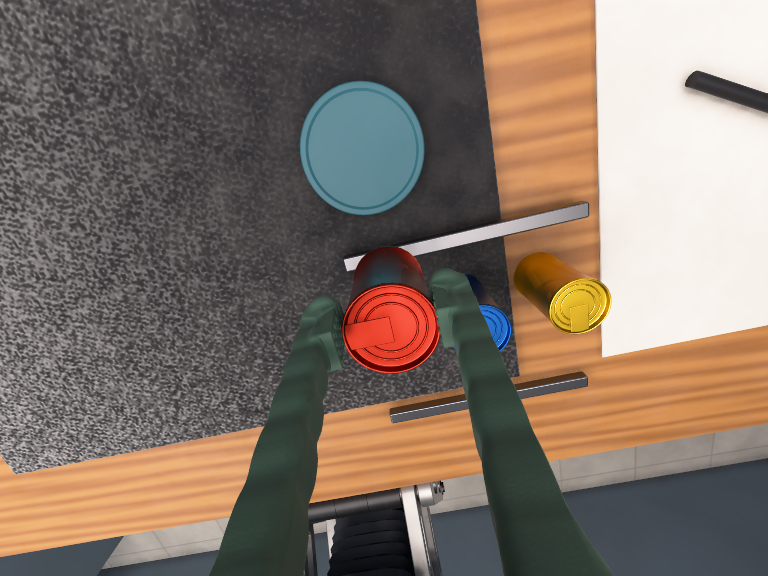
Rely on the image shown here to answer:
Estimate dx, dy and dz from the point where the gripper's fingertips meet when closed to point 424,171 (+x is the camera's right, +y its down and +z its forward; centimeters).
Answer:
(3.4, -11.1, 12.6)

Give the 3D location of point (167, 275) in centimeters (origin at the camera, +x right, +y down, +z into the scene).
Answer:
(-21.0, -1.2, 33.2)

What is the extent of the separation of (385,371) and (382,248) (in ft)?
0.290

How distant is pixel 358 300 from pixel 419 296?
0.029 metres

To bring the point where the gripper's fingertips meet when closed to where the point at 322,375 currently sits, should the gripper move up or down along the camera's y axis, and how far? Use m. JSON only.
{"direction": "down", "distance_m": 0.022}

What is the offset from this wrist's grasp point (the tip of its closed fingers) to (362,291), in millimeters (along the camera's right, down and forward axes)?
(-12, -8, -14)

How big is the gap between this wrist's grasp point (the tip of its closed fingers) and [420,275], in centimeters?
3.7

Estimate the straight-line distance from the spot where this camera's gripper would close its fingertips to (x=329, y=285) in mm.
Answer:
172

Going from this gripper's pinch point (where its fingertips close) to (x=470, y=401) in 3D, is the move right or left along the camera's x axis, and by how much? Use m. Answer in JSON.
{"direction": "right", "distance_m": 0.020}

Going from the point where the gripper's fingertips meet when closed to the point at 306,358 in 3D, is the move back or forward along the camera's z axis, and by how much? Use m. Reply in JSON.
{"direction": "back", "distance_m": 0.049}

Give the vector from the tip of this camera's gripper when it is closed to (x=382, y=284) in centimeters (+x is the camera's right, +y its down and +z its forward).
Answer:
(-0.2, -1.1, -1.7)

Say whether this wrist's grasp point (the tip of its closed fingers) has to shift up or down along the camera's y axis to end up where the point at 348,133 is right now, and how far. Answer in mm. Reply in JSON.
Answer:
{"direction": "up", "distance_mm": 137}

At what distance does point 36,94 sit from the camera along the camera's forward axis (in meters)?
0.279

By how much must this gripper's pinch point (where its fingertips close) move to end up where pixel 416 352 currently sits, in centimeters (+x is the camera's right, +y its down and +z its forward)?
(1.5, 2.3, -0.1)

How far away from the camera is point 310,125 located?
0.915 ft

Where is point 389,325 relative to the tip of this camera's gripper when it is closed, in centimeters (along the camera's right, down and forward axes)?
(0.1, 0.9, -0.9)

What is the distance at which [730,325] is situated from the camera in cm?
35.7

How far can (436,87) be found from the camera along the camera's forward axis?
277 mm

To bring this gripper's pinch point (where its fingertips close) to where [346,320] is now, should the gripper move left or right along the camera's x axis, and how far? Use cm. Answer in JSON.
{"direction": "left", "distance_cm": 2.0}
